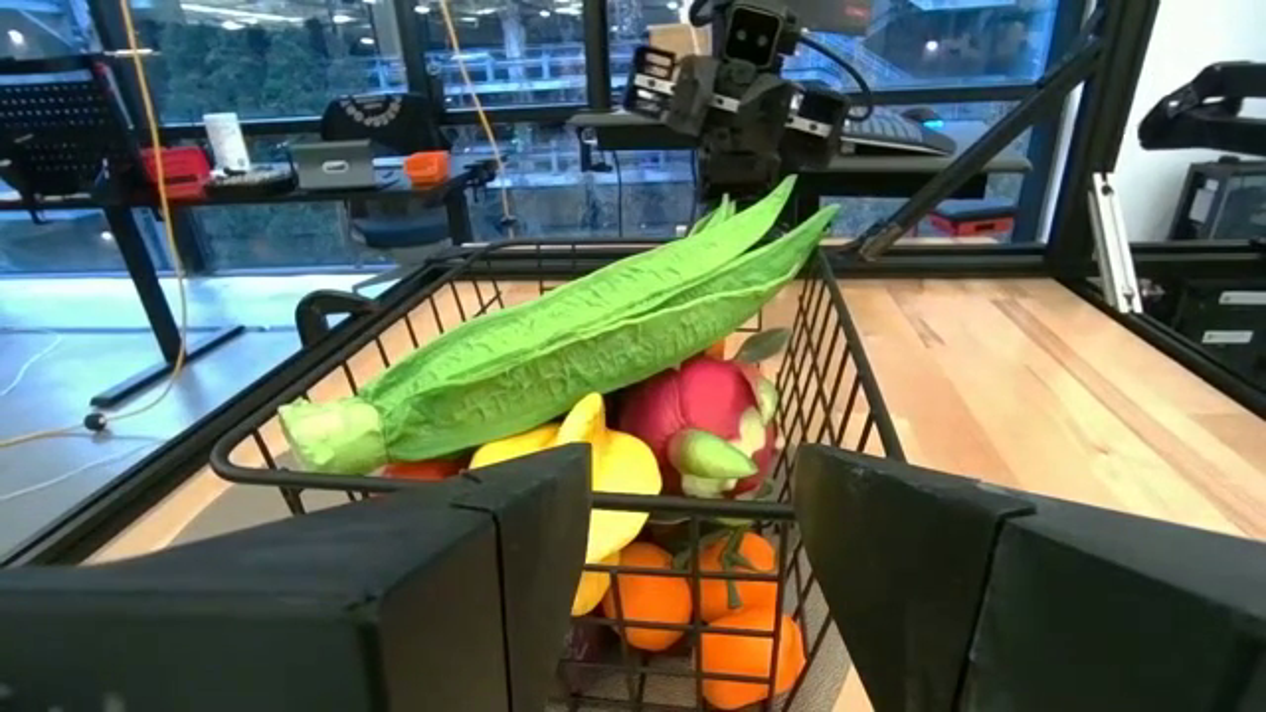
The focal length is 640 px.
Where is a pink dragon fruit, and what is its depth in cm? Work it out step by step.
Pixel: (697, 412)
Endpoints: (624, 402), (772, 417)
Size in pixels = √((772 - 624)² + (417 - 402)²) = 149 px
True size ≈ 7.3 cm
Depth = focal length · true size / size in pixels = 640 · 7.3 / 149 = 31.4 cm
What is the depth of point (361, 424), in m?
0.240
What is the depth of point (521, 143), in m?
3.076
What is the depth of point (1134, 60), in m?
0.626
